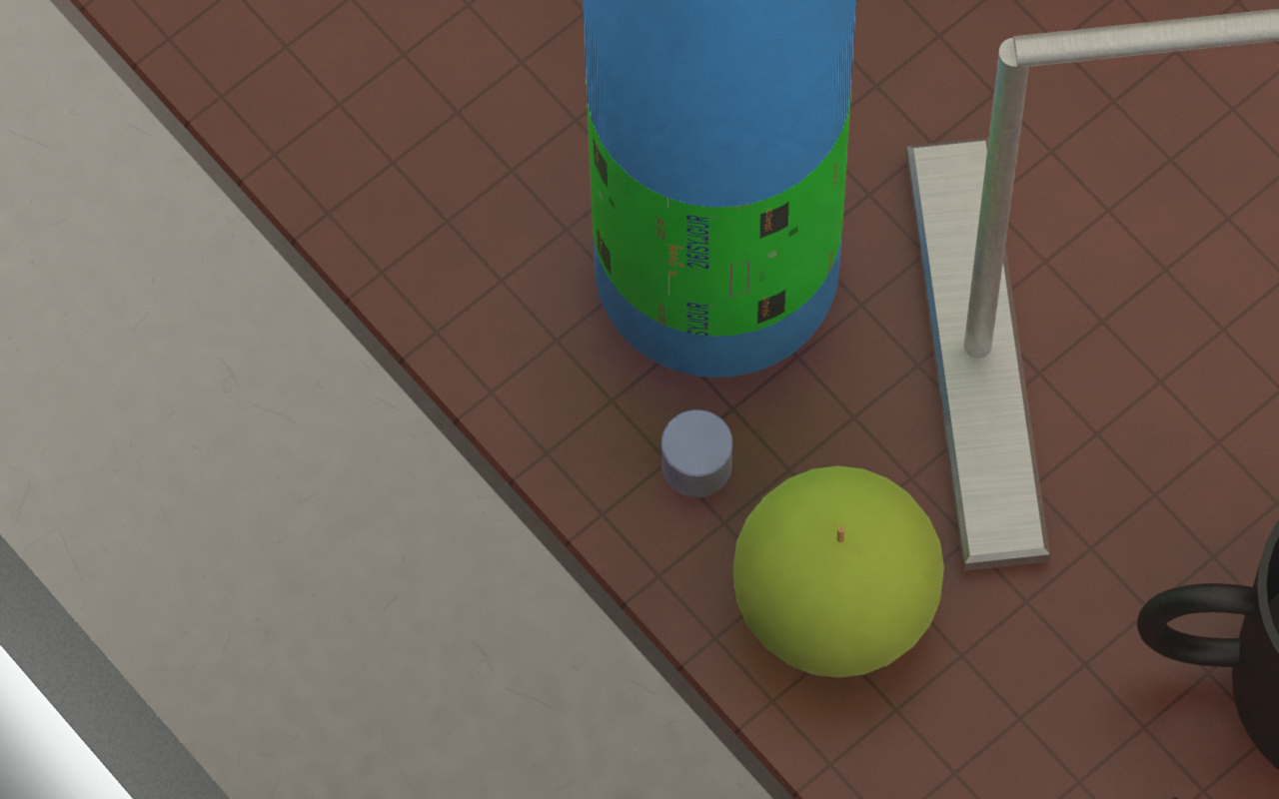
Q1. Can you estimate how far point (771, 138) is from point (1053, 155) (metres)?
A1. 0.24 m.

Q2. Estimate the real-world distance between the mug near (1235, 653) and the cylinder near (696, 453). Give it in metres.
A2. 0.20 m.

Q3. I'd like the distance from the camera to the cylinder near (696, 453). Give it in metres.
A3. 1.97 m.

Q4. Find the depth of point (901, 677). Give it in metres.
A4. 1.96 m.

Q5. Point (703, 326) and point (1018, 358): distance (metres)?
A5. 0.12 m.

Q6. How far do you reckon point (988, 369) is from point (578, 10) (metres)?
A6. 0.21 m.

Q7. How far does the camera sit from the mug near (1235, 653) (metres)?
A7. 1.93 m.

